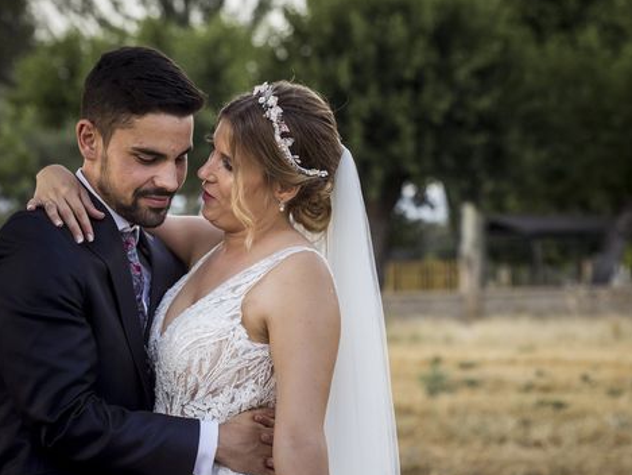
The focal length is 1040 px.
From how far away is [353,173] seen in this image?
357 centimetres

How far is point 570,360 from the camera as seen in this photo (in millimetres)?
14935

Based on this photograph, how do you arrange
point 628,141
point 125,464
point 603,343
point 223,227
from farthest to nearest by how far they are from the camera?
point 628,141 → point 603,343 → point 223,227 → point 125,464

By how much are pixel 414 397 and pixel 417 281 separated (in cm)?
2575

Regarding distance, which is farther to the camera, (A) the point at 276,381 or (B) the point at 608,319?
(B) the point at 608,319

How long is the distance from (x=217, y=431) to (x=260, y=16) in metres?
30.4

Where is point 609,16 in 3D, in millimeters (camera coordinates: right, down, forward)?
(9958, -7469, 35630)

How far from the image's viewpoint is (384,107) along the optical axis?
25995 millimetres

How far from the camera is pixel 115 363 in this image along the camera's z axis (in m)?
3.01

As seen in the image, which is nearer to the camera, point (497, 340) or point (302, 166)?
point (302, 166)

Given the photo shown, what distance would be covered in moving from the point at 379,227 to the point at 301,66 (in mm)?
4996

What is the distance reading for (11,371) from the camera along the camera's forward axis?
282 centimetres

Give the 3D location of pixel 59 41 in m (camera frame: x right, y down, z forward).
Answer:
(-7.63, -5.85, 30.99)

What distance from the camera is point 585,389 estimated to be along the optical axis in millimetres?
11939

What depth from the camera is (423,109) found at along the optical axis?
2625cm

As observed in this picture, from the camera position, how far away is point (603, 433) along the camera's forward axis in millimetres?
9217

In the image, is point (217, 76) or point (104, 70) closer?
point (104, 70)

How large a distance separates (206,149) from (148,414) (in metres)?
22.5

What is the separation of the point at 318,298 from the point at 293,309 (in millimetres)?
81

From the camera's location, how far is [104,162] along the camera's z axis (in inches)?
129

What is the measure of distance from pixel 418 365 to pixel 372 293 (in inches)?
448

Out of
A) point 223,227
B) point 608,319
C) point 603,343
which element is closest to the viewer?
point 223,227

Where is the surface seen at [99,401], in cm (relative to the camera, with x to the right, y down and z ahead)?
(-60, 45, 285)
